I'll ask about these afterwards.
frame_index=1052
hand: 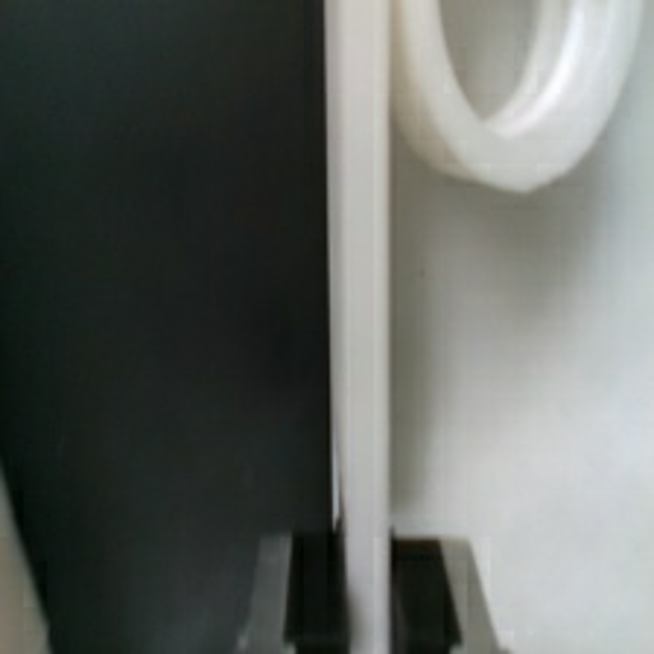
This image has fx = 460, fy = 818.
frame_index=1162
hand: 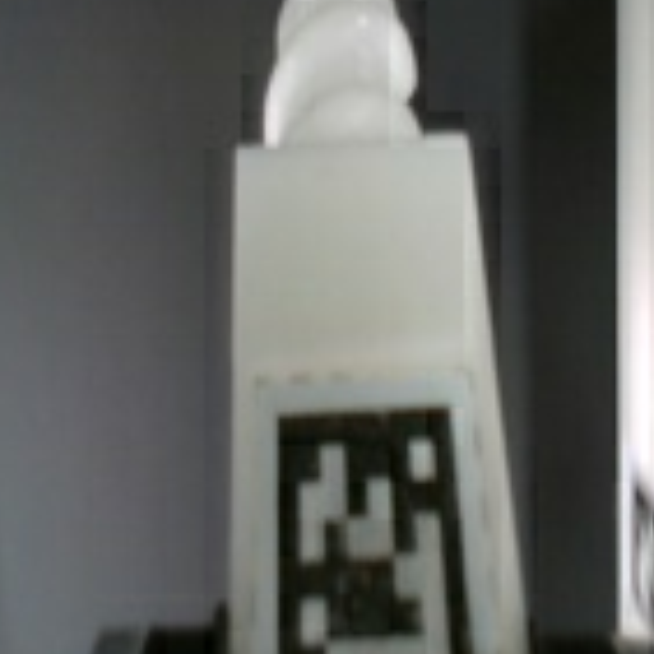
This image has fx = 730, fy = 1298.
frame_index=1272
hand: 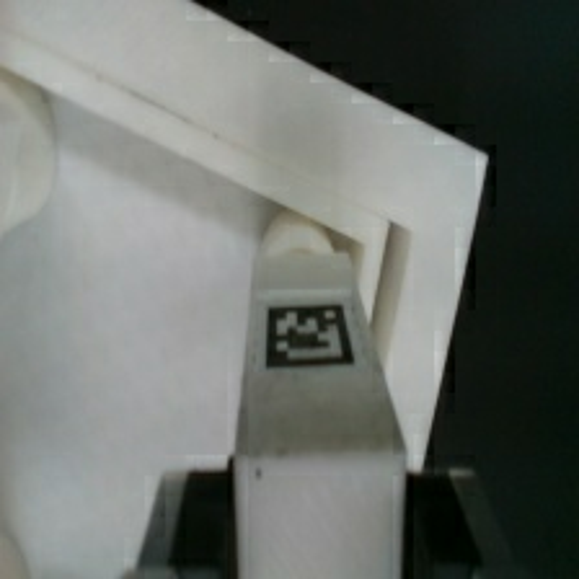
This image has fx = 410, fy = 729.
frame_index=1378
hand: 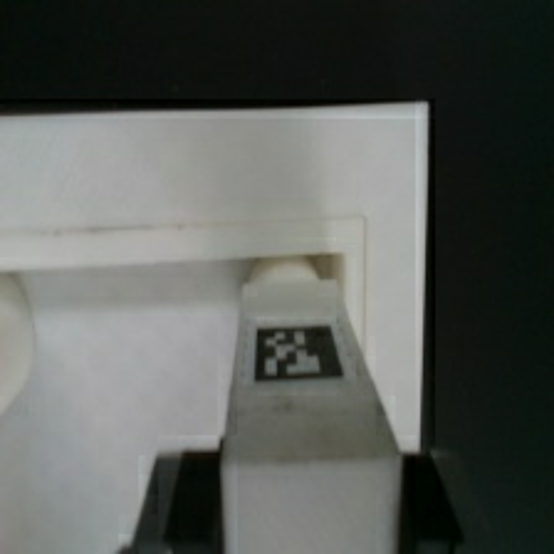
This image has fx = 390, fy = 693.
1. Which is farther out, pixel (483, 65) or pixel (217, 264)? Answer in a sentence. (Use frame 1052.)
Of pixel (483, 65) and pixel (217, 264), the more remote from the camera is pixel (217, 264).
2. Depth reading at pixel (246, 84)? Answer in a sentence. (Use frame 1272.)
Looking through the camera, pixel (246, 84) is about 132 mm away.
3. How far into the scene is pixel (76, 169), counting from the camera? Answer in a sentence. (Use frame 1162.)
The camera is separated from pixel (76, 169) by 168 mm.
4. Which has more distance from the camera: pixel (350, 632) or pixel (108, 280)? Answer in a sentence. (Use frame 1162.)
Given pixel (108, 280) and pixel (350, 632), the farther one from the lens is pixel (108, 280).
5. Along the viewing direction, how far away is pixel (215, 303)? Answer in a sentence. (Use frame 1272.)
The distance from the camera to pixel (215, 303) is 171 mm.
